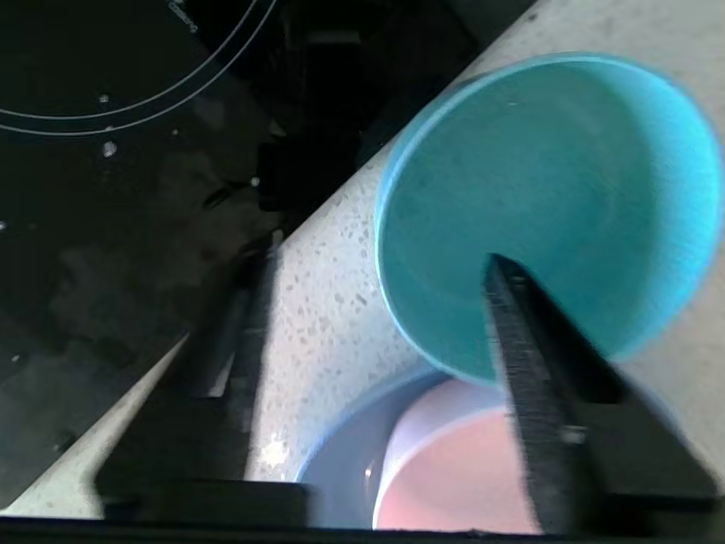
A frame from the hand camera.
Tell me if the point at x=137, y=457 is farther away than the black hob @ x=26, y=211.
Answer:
No
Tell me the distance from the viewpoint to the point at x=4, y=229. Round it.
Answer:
~20cm
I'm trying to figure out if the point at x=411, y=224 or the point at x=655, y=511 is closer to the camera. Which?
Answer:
The point at x=655, y=511
